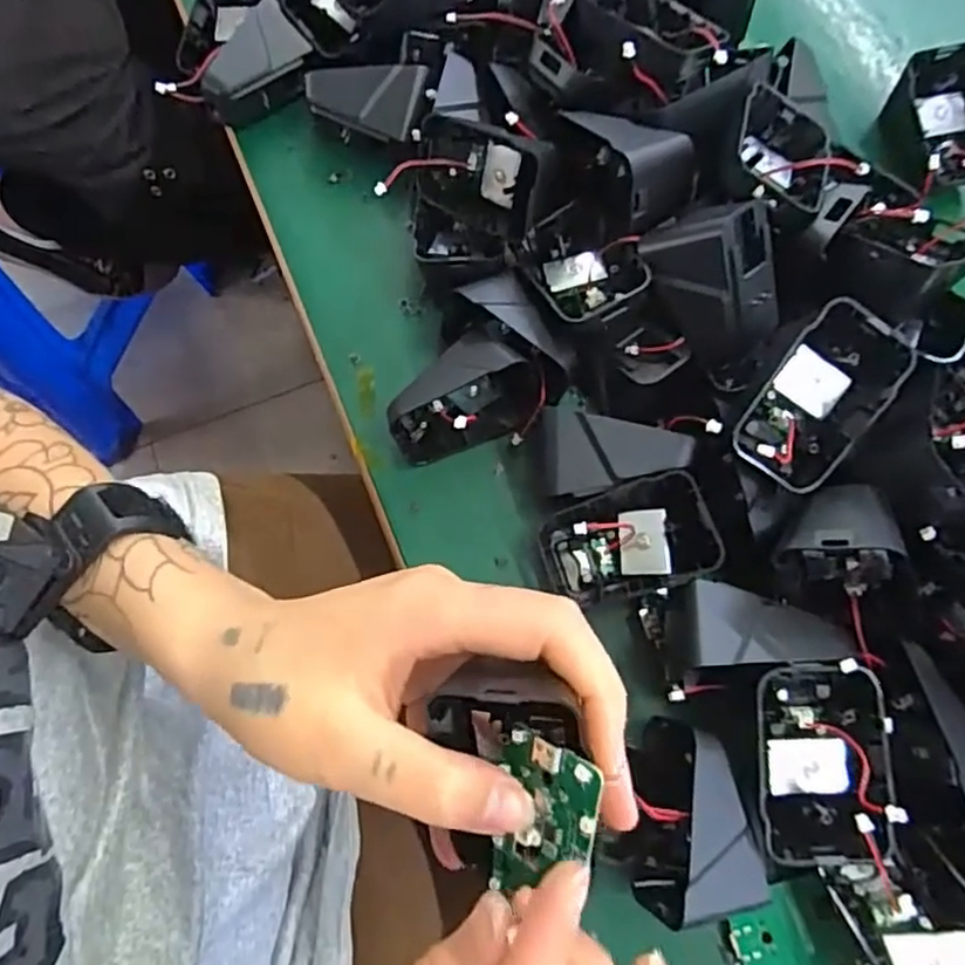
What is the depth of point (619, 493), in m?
0.300
